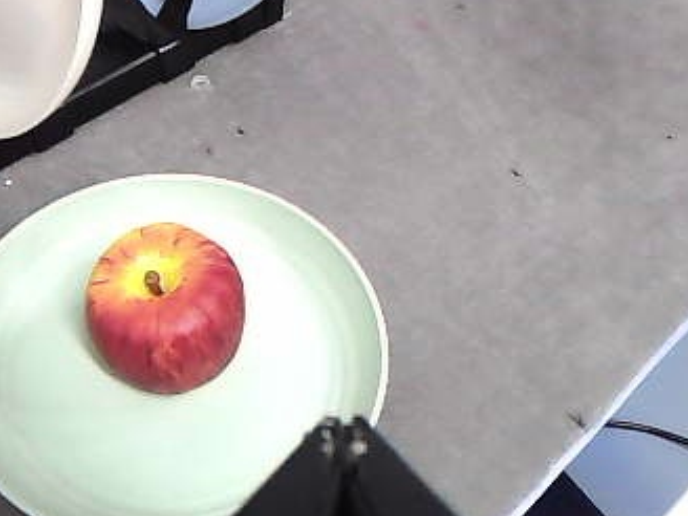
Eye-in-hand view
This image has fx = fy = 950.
**Question:** If I drew a straight line from the spot at pixel (533,483) to the spot at pixel (110,43), how long would it be (m)?
**Answer:** 0.345

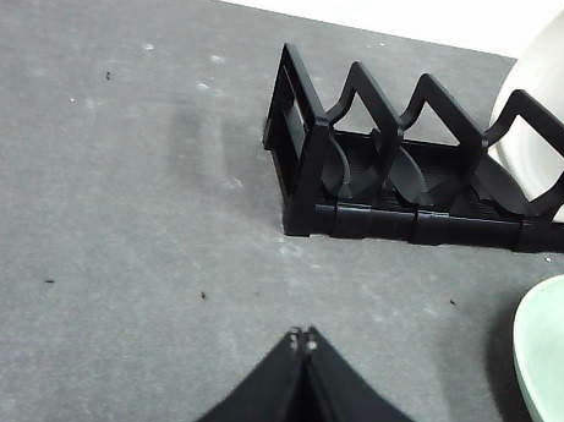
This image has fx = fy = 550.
**Question:** If I drew a straight line from the spot at pixel (355,220) to the spot at pixel (334,78), how long would it be (m)?
**Answer:** 0.278

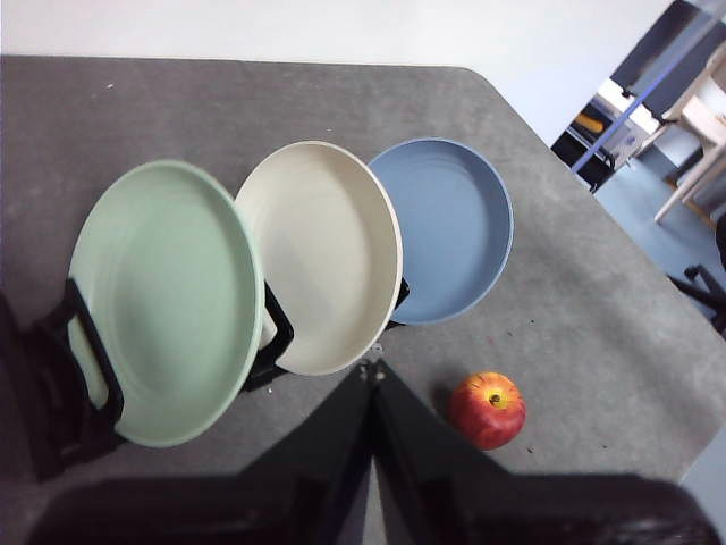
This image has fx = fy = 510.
**Question:** If I drew a straight line from the spot at pixel (69,505) to the spot at pixel (13,84), how long would it be (m)?
**Answer:** 0.679

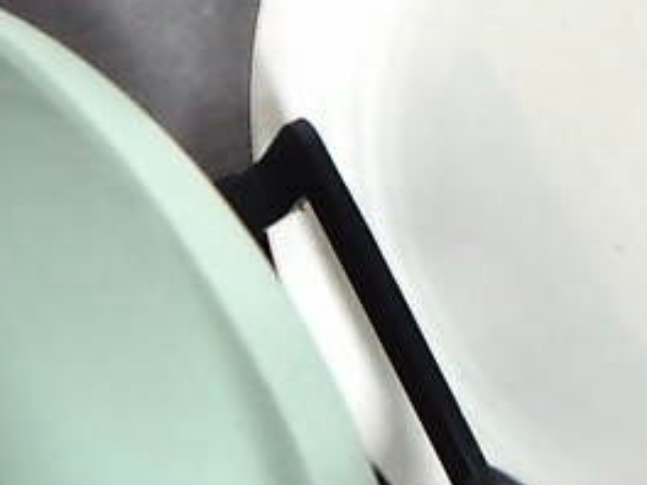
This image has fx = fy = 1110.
**Question:** If I drew a straight line from the spot at pixel (515,99) to the spot at pixel (373,133), how long would it be (m)?
**Answer:** 0.040

